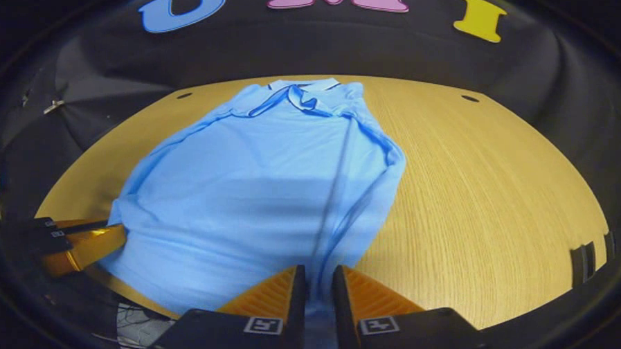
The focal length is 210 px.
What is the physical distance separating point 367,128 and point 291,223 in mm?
200

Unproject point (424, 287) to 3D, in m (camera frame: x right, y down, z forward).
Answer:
(0.092, 0.101, 0.124)

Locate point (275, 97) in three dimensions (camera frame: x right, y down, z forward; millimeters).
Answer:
(-75, -190, 422)

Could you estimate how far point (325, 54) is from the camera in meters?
0.564

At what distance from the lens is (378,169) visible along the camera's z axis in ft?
0.779

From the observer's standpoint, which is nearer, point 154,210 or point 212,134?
point 154,210

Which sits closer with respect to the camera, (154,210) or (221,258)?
(221,258)

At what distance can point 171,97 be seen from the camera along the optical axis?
25.30 inches

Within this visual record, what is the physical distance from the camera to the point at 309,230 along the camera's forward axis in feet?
0.591

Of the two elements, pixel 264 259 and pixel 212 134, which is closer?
pixel 264 259

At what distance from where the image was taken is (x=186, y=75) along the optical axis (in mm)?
627

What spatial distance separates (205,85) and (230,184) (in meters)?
0.710

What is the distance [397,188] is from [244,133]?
24.6 centimetres

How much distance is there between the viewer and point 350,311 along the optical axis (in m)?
0.077

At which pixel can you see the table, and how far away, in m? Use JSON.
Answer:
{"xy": [482, 206], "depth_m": 0.178}

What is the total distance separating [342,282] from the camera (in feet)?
0.362

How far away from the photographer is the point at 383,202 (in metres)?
0.196

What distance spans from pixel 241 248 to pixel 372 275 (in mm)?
115

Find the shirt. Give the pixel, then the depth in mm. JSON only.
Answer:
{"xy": [261, 192], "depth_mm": 221}
